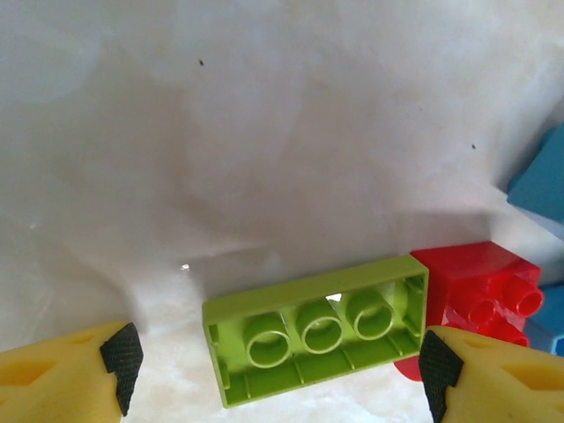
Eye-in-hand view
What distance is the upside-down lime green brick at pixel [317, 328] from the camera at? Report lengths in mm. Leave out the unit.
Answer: 103
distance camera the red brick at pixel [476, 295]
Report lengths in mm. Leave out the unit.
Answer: 94
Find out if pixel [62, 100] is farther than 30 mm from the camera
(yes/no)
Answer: Yes.
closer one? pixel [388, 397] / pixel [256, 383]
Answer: pixel [256, 383]
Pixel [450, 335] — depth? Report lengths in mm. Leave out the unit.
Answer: 82
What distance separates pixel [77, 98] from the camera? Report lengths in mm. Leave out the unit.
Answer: 76
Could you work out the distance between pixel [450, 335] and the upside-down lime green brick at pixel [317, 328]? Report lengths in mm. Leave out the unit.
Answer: 37
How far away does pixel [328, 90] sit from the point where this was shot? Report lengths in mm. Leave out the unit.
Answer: 88
